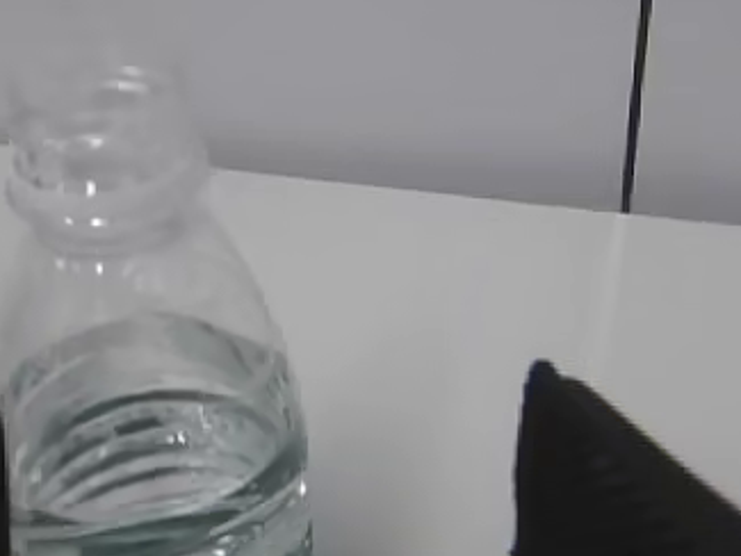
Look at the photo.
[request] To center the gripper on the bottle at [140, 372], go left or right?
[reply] Left.
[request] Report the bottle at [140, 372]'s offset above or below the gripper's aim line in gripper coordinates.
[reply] Down by 1.4 inches.
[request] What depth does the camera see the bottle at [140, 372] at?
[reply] About 7.7 inches.
